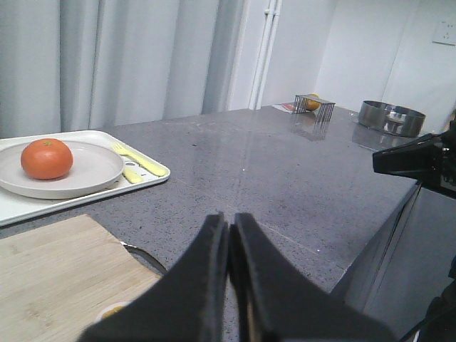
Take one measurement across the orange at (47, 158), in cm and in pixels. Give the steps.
Actual span ~ 6.3 cm
Edges: (47, 138), (47, 179)
Span in the image = 179 - 138 = 41 px
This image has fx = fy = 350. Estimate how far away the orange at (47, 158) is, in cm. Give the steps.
Distance from the camera = focal length * actual span / span in the image = 350 * 6.3 / 41 = 53.8 cm
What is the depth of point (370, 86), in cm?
158.8
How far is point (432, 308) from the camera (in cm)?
48.3
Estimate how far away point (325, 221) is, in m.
0.596
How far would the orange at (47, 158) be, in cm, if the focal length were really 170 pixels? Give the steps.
Distance from the camera = focal length * actual span / span in the image = 170 * 6.3 / 41 = 26.1 cm
